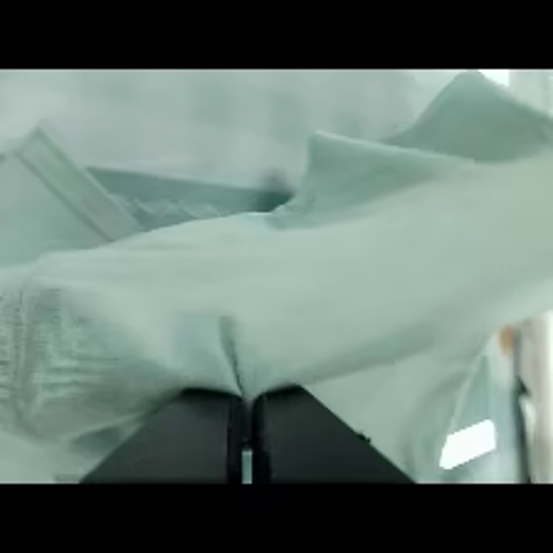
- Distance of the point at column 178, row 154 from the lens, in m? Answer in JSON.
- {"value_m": 0.37}
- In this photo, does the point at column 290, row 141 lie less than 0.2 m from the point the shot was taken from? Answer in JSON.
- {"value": false}
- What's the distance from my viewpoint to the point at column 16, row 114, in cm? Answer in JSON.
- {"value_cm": 30}
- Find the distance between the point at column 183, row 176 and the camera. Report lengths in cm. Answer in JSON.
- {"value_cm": 37}
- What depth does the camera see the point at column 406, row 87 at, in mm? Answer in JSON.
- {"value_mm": 545}
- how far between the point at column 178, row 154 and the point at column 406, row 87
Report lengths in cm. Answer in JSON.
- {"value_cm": 27}
